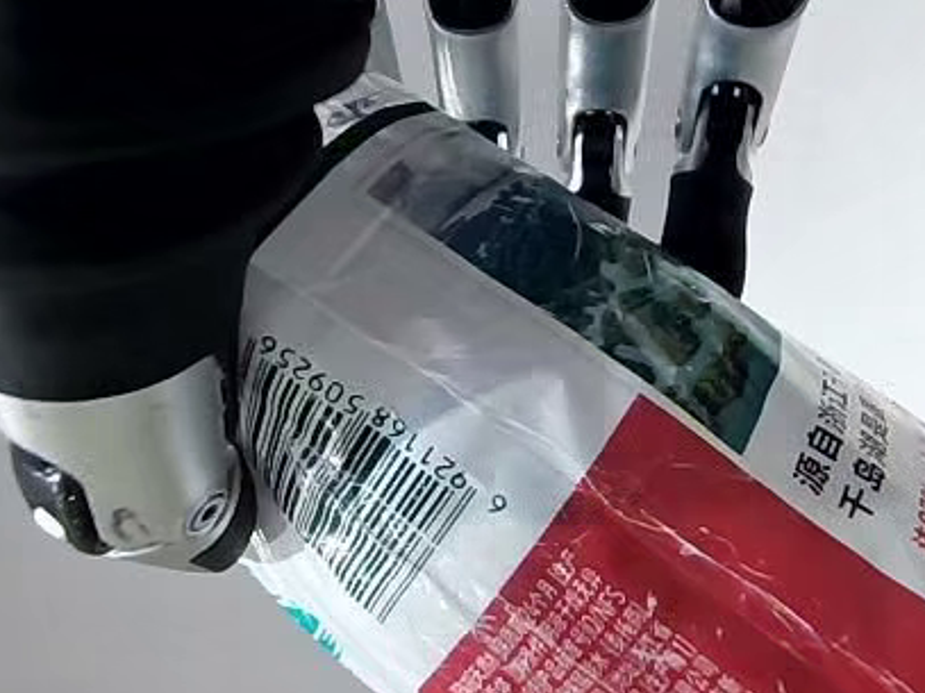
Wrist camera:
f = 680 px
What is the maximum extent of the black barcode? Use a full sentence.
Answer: At its longest, the black barcode measures roughly 29 millimeters.
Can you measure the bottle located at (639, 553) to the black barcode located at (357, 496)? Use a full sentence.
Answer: The distance from the bottle located at (639, 553) to the black barcode located at (357, 496) is 32 millimeters.
